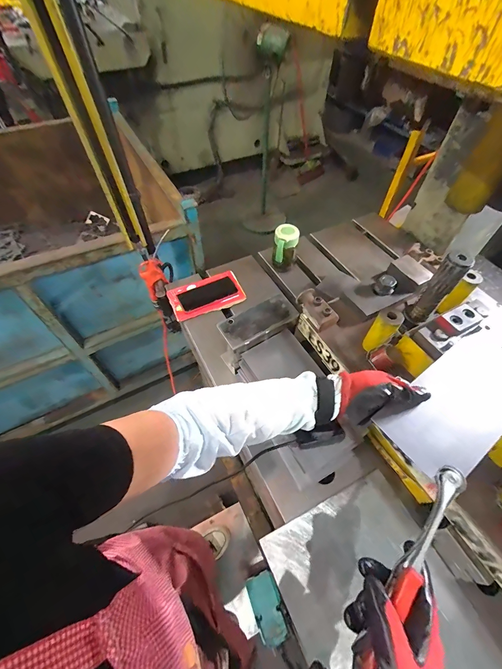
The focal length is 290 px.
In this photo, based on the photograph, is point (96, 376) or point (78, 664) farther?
point (96, 376)

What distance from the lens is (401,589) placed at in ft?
0.912

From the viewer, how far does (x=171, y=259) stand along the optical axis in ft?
3.729

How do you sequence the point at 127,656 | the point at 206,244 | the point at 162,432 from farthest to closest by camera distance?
1. the point at 206,244
2. the point at 162,432
3. the point at 127,656

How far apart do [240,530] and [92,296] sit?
3.553 feet

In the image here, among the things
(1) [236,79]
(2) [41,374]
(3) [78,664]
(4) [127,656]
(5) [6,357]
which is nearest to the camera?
(3) [78,664]

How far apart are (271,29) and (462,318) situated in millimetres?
2086

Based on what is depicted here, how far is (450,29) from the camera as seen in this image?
0.124 meters

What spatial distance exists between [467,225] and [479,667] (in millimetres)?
951

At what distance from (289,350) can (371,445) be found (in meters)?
0.246

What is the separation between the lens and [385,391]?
1.308ft

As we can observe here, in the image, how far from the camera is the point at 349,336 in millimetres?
595

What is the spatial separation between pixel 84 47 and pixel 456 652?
118.1 cm

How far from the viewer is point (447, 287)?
0.488 metres

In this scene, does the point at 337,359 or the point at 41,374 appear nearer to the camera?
the point at 337,359

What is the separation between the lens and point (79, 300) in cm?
108.6

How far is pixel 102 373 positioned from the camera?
1.415m

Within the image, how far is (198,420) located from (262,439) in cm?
9.7

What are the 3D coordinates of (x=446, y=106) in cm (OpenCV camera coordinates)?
(61.7, -71.8, 92.0)

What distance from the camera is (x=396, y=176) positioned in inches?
43.38

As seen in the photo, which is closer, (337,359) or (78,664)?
(78,664)

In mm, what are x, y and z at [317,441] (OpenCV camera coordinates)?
(94, 151, 411)

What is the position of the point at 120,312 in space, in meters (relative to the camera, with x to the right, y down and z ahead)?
(-0.541, -0.091, 1.210)
